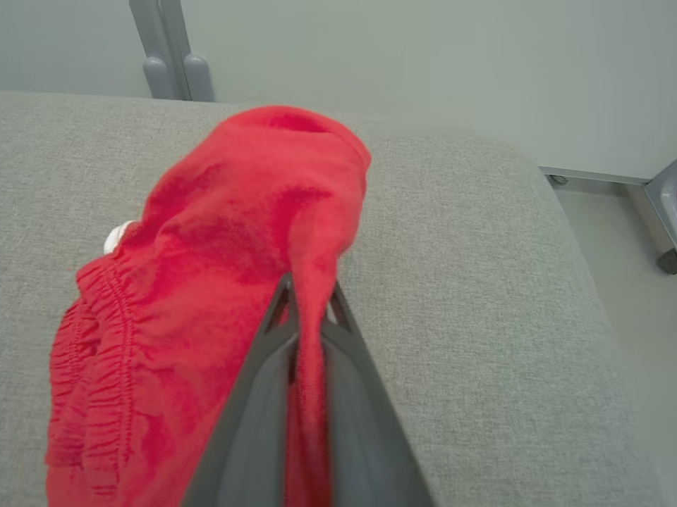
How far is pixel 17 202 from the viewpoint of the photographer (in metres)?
0.193

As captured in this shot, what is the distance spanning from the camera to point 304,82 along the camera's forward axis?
52.7cm

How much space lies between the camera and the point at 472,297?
22.6 cm

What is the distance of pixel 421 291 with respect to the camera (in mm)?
219

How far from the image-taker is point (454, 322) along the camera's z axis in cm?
21.4

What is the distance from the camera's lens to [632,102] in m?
0.580

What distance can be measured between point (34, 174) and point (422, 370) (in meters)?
0.278

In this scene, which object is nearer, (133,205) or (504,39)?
(133,205)

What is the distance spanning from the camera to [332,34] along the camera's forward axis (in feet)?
1.521

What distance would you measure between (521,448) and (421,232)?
0.436ft

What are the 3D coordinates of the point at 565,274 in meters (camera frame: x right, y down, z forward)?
(0.155, 0.015, 0.257)

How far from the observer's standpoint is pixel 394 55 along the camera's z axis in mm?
496

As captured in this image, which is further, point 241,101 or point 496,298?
point 241,101

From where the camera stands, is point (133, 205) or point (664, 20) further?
point (664, 20)

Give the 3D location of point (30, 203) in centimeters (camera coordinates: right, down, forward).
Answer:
(-19.6, -3.2, 19.5)

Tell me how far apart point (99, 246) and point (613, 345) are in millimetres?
323

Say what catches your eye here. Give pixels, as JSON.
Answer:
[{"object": "shorts", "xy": [209, 246]}]

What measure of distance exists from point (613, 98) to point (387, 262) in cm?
58.1
